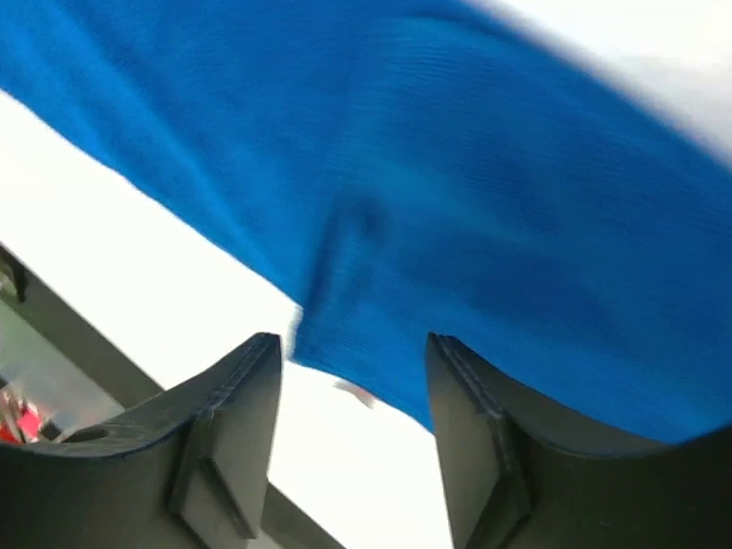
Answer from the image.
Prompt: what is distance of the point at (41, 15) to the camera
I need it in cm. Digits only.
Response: 20.4

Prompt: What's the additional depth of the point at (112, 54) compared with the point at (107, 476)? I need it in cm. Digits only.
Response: 15.1

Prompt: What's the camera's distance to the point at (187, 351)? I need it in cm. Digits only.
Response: 33.9

